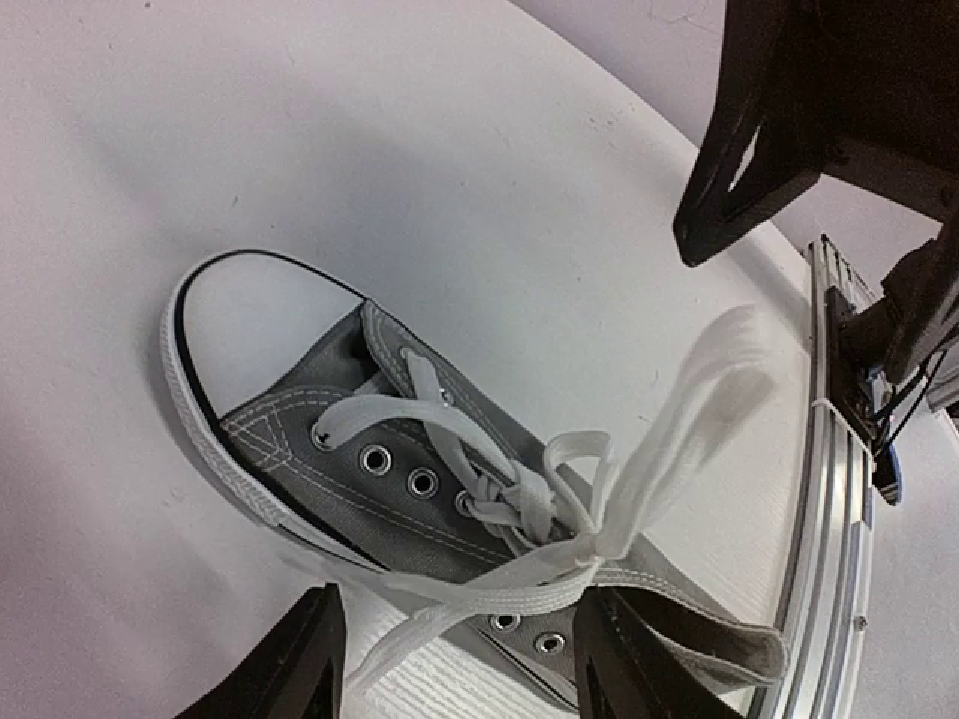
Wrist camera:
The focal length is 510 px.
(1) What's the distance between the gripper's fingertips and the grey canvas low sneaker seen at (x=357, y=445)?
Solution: About 67 millimetres
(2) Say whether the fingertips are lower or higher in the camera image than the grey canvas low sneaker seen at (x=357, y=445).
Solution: Lower
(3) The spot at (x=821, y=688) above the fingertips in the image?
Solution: No
